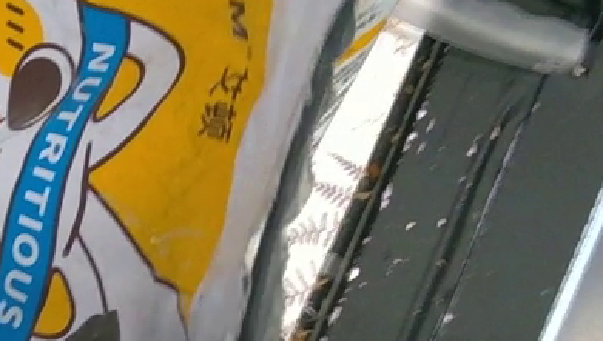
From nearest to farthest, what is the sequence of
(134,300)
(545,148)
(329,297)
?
(134,300) → (329,297) → (545,148)

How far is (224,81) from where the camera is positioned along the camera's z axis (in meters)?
0.153

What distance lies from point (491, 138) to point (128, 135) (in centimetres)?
29.6

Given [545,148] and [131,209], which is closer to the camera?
[131,209]

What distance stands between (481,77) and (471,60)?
12mm

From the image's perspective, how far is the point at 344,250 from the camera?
390 mm

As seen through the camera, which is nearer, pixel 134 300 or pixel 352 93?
pixel 134 300

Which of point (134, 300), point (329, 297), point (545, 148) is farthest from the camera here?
point (545, 148)

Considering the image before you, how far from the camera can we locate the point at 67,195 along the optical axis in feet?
0.521

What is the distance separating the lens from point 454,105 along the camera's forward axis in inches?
16.15

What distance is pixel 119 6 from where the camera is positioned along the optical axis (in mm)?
165

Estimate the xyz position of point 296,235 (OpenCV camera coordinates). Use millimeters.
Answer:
(-4, 37, 385)

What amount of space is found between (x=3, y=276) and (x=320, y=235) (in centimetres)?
24.1

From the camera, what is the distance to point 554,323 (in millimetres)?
411

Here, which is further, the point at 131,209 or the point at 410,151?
the point at 410,151

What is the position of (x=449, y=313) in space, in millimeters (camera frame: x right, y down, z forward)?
(84, 84, 397)

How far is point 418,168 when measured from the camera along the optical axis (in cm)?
40.3

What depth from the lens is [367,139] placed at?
1.307ft

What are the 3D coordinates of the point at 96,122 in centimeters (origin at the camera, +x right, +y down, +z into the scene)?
(-5.1, -1.2, 16.2)

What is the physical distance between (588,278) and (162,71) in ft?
1.115

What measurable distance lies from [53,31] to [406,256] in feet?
0.887

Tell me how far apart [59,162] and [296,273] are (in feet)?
0.776

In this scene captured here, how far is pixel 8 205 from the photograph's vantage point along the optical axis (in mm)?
166
